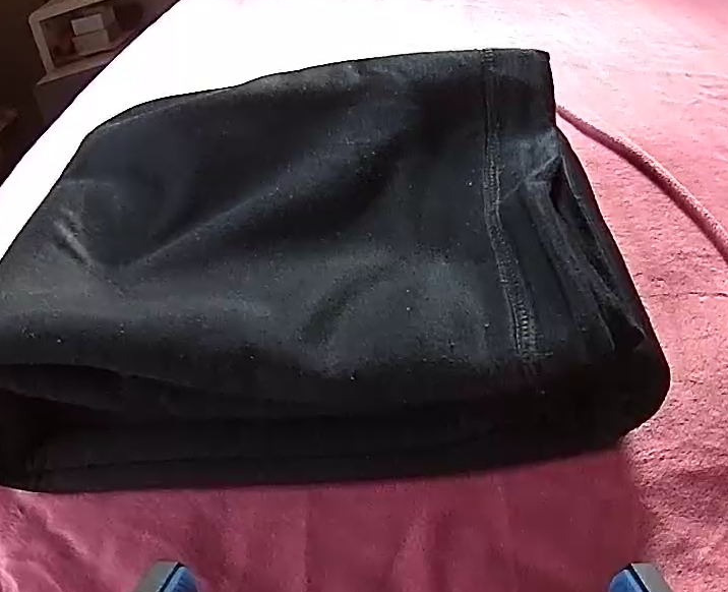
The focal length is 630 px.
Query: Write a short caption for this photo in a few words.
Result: Folded black garment on pink blanket
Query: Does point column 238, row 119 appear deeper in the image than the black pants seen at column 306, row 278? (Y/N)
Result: Y.
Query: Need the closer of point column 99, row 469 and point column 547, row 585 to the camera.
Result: Point column 547, row 585.
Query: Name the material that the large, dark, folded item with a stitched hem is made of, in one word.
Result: Fabric
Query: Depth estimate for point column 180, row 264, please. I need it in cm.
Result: ~28.3 centimeters.
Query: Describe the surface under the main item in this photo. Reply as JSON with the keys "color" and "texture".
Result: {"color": "pink", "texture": "soft, fuzzy fabric"}
